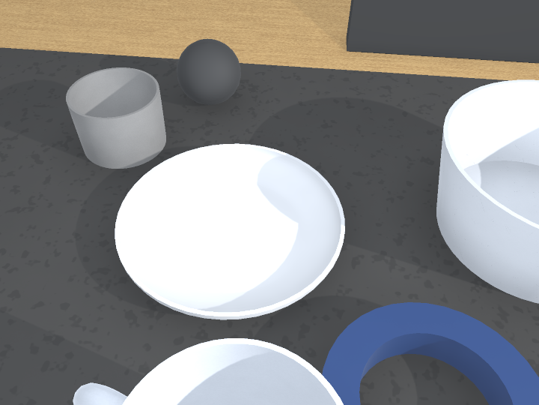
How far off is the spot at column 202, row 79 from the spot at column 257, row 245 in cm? 16.0 cm
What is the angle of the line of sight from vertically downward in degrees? 44 degrees
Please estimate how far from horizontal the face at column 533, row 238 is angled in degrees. 79 degrees
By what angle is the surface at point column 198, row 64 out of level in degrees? 47 degrees
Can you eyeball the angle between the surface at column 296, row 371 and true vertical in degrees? 0 degrees
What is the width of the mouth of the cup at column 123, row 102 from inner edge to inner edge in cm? 6.6 cm
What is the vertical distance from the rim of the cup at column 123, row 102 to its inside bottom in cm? 4.7 cm
